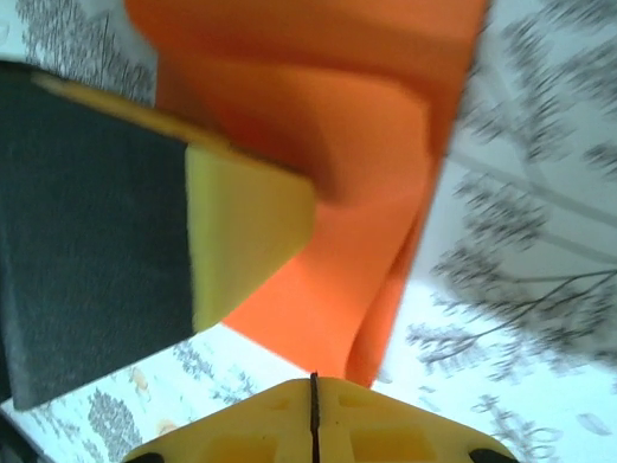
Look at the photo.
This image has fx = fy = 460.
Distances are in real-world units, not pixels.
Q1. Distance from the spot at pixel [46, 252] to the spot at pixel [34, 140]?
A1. 1.8 cm.

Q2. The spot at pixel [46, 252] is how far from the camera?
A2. 7.6 cm.

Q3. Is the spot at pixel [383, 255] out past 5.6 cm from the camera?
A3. Yes.

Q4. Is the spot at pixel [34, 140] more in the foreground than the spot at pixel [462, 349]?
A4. Yes.

